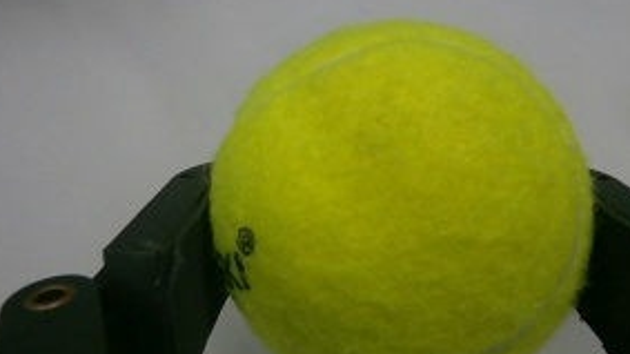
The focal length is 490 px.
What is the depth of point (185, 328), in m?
0.072
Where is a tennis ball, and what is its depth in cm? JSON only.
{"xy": [404, 185], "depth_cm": 6.5}
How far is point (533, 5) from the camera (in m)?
0.217
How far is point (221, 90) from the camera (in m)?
0.188
